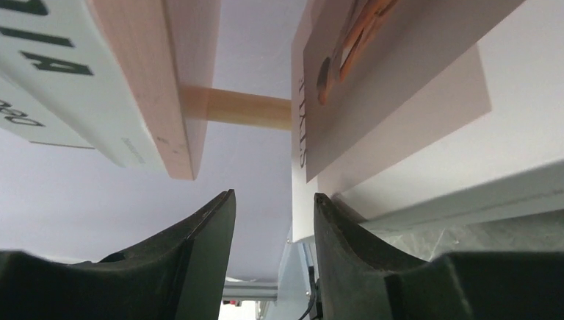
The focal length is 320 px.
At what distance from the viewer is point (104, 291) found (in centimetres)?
4.7

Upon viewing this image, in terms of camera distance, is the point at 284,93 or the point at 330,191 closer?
the point at 330,191

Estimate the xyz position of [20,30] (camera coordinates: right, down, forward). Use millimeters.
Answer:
(-65, -32, 78)

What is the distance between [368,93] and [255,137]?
437 millimetres

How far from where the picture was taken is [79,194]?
0.606m

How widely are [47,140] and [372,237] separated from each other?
191mm

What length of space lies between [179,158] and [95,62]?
81 millimetres

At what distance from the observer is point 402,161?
97 millimetres

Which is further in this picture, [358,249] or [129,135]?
[129,135]

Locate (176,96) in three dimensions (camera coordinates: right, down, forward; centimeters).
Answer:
(-3.4, -2.1, 10.2)

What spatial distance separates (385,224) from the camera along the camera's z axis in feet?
0.394

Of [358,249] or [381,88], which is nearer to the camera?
[358,249]

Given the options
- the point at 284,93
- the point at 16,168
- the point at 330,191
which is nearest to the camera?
the point at 330,191

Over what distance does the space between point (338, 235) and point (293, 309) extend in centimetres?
54.1

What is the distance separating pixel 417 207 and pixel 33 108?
15.4 cm

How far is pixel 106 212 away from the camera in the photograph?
0.633 m

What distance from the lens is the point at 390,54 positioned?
0.108 m

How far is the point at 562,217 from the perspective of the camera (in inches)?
5.99

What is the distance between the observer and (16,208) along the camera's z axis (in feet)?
2.031

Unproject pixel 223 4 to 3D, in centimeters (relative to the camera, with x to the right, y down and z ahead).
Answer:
(-7.8, -21.0, 42.7)

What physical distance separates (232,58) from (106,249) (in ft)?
1.678

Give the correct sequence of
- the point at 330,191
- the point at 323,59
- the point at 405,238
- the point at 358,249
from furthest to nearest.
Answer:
the point at 405,238 → the point at 323,59 → the point at 330,191 → the point at 358,249

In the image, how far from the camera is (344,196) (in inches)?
5.23
